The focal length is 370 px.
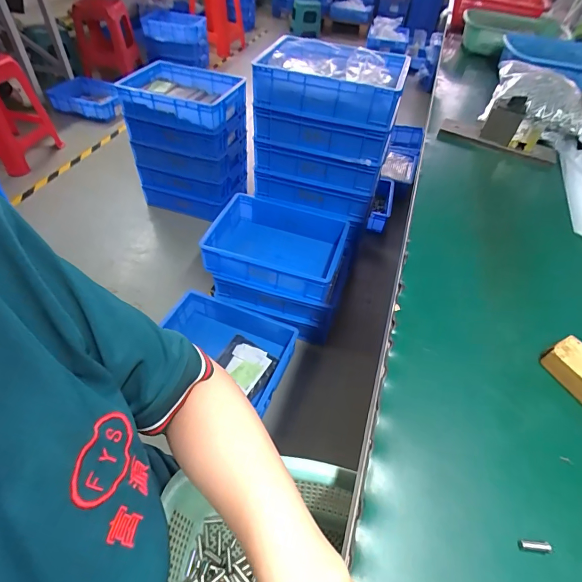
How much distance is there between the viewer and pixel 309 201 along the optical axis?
1.23 metres

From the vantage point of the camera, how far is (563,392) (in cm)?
36.2

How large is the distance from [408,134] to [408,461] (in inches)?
85.36

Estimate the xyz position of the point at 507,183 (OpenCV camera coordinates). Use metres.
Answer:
(0.369, -0.182, 0.631)

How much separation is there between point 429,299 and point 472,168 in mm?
357

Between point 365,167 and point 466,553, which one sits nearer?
point 466,553

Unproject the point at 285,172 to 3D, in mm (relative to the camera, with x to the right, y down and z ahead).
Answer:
(-19, -382, 1191)

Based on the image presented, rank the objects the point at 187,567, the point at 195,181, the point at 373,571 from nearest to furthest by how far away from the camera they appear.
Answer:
the point at 373,571 < the point at 187,567 < the point at 195,181

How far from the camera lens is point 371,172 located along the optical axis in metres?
1.09

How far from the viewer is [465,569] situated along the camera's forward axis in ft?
0.86

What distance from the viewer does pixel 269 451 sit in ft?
0.93

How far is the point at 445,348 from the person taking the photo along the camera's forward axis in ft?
1.28

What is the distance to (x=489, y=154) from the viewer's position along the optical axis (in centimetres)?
67.3

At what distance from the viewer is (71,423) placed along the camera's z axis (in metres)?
0.19

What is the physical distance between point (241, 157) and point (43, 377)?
61.67 inches

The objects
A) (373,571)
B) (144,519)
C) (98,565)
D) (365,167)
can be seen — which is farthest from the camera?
(365,167)

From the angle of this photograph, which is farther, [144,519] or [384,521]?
[384,521]

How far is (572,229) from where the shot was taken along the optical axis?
539mm

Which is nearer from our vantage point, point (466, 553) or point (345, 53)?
point (466, 553)

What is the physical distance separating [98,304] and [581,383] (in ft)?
1.39

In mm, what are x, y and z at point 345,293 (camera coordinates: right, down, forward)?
(219, 9, 1495)

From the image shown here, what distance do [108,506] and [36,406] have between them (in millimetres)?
66

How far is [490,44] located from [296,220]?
0.71 m
